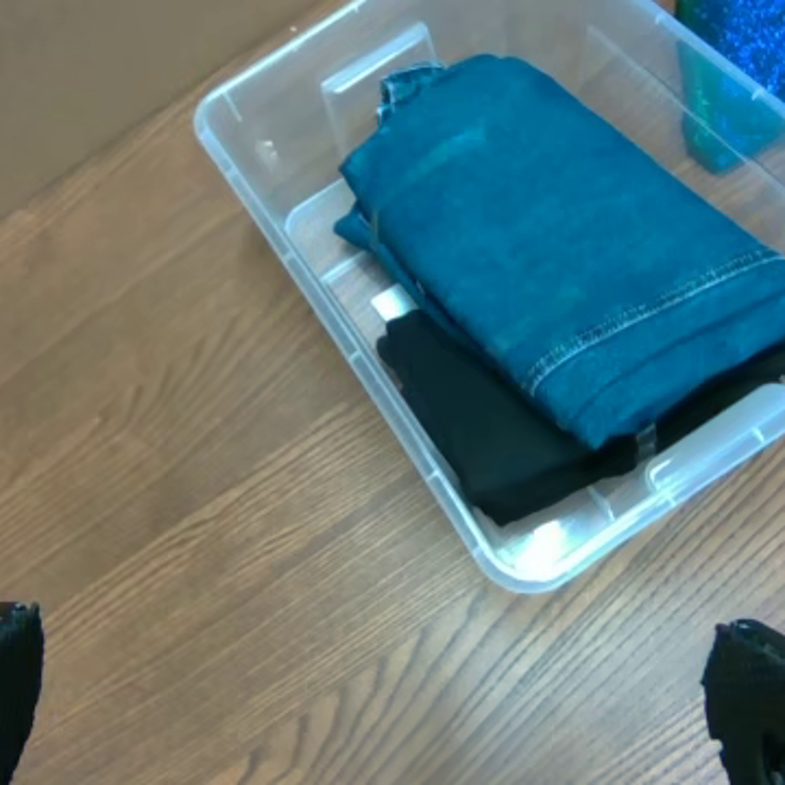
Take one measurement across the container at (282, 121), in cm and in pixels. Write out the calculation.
Real size ≈ 27.2 cm
Opposite edges: (350, 362), (760, 89)
Size in the image = √((760 - 350)² + (362 - 89)²) = 493 px
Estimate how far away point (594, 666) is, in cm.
42.3
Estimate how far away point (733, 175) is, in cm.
43.1
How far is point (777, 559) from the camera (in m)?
0.423
